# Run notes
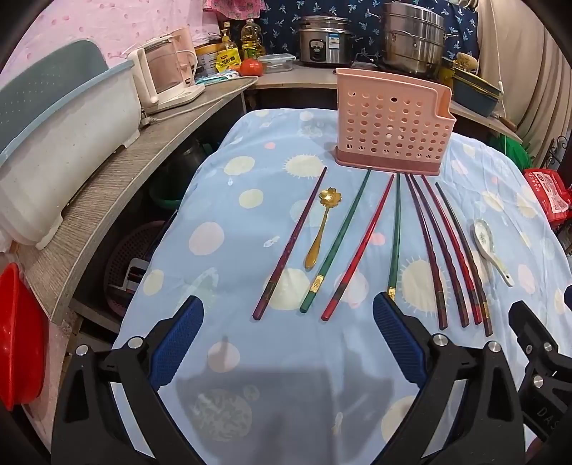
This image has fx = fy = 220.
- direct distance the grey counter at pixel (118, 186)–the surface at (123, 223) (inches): 15.0
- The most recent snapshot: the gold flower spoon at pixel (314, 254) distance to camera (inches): 9.1
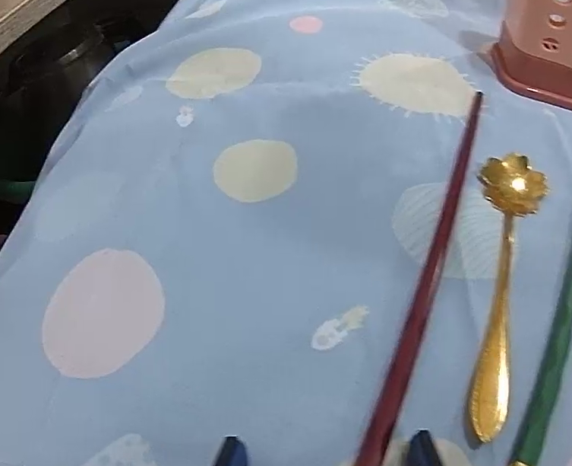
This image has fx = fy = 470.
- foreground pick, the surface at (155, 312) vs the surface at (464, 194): surface at (155, 312)
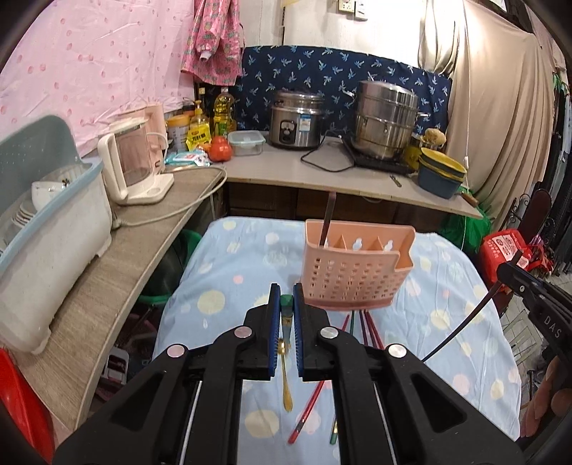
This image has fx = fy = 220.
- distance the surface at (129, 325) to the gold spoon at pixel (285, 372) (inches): 19.3
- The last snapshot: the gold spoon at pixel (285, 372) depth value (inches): 11.0
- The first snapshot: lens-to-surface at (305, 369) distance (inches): 6.2
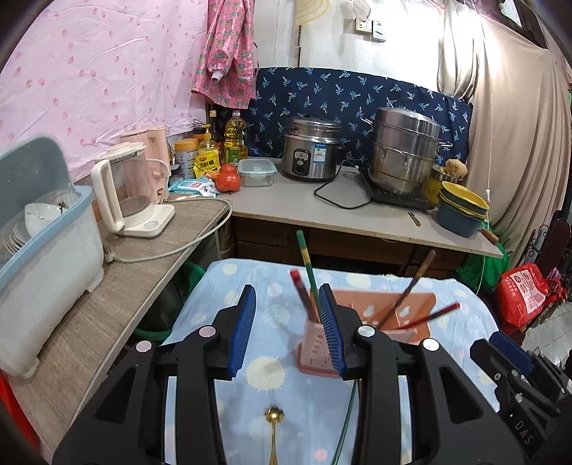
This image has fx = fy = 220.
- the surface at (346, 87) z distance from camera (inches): 34.7
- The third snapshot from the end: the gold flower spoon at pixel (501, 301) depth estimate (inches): 5.6
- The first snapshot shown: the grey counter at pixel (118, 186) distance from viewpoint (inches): 10.1
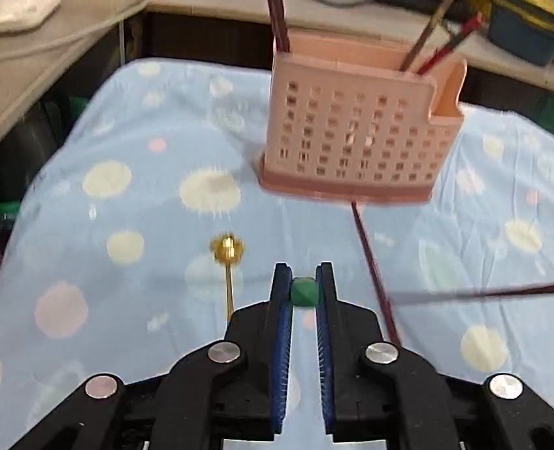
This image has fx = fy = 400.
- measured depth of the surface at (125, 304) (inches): 11.7
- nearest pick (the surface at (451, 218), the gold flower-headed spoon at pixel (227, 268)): gold flower-headed spoon at pixel (227, 268)
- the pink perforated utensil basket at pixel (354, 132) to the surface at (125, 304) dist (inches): 9.5
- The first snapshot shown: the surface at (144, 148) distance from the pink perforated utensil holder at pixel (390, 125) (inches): 16.6
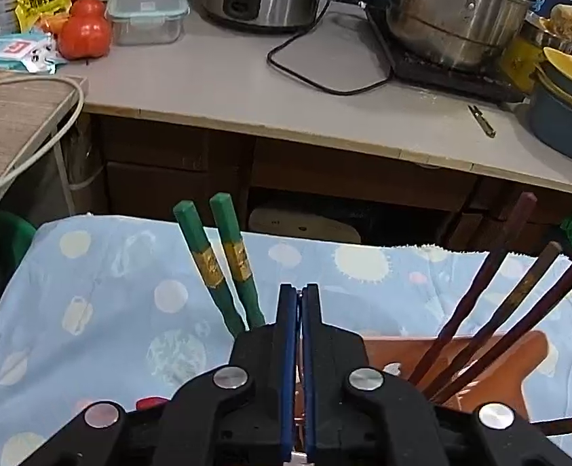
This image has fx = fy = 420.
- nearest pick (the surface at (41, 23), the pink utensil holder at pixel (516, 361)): pink utensil holder at pixel (516, 361)
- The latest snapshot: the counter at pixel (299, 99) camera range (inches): 23.5
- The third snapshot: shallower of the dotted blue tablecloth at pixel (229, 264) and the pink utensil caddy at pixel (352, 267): pink utensil caddy
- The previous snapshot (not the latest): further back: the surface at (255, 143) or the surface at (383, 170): surface at (255, 143)
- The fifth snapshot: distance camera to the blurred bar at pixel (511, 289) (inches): 13.3
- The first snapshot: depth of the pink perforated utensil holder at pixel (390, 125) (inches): 10.3
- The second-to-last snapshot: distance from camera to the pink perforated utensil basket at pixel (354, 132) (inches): 13.5
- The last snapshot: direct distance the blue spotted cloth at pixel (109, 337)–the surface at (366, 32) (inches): 33.3
